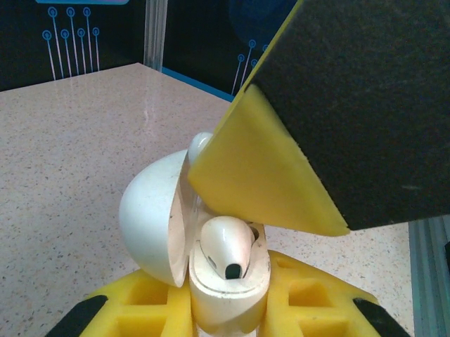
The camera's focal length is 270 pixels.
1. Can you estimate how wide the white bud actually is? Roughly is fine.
About 13 mm.
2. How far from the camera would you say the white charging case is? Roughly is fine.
About 61 mm.
